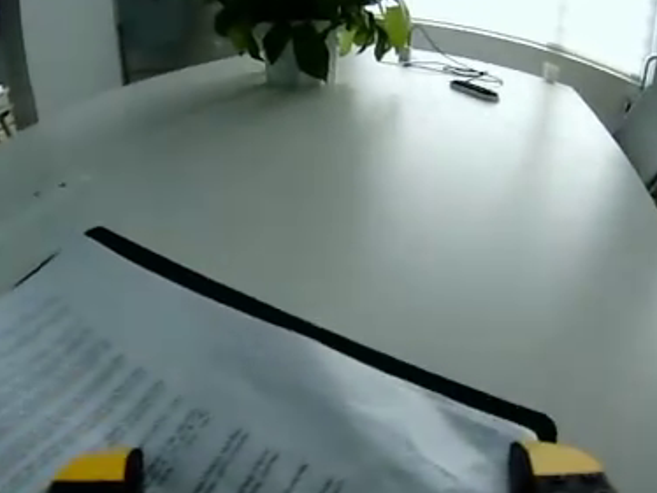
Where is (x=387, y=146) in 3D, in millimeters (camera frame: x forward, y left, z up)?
(371, -60, 104)

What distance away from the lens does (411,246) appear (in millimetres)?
227

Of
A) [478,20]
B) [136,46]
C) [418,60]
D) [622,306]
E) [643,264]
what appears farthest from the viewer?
[136,46]

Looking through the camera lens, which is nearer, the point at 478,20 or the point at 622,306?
the point at 622,306

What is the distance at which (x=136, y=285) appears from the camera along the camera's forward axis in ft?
0.611

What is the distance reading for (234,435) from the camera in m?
0.115

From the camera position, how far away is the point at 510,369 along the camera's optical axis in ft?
0.493

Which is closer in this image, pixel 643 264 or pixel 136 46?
pixel 643 264

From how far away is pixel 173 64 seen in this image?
2.622 m

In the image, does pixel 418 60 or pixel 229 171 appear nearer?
pixel 229 171

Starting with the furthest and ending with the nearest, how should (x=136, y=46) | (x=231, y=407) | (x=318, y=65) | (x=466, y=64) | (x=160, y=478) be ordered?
(x=136, y=46), (x=466, y=64), (x=318, y=65), (x=231, y=407), (x=160, y=478)

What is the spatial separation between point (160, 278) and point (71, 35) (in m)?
2.727

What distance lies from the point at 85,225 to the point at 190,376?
194 millimetres

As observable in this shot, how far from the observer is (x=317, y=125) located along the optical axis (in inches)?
16.81

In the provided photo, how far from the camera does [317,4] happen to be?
487mm

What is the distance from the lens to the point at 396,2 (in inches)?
21.71

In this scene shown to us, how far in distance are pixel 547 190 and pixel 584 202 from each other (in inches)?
1.64

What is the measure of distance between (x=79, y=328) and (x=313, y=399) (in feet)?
0.416

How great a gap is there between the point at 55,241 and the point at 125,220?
0.211ft

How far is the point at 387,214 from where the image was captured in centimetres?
25.6

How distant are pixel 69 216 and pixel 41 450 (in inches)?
8.95

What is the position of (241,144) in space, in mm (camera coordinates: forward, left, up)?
(374, 91, 109)

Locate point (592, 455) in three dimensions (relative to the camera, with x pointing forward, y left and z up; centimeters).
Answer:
(10.9, -11.4, -8.6)
